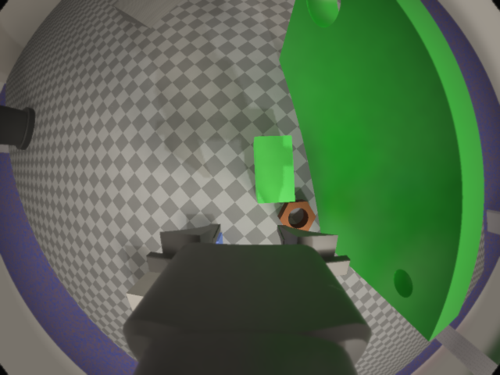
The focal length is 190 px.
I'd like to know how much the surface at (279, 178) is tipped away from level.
about 0°
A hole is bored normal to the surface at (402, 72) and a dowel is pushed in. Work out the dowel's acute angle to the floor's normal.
about 90°
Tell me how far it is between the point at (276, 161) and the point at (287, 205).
about 2 inches
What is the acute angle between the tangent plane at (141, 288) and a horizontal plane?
about 90°
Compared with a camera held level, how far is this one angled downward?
about 86°
